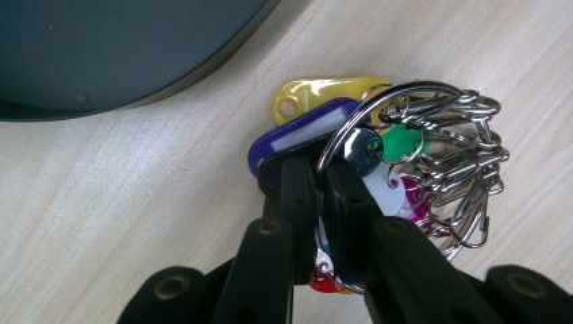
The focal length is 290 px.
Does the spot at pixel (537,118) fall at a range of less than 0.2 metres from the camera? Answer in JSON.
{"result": true}

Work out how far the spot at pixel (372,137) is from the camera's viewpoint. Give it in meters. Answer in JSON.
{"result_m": 0.087}

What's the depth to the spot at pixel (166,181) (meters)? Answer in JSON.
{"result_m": 0.110}

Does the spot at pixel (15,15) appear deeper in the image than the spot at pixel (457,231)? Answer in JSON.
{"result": false}

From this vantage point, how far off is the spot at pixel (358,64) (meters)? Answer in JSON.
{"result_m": 0.111}

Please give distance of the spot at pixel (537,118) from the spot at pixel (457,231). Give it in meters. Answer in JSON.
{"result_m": 0.063}

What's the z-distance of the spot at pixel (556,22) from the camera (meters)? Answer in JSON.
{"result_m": 0.119}

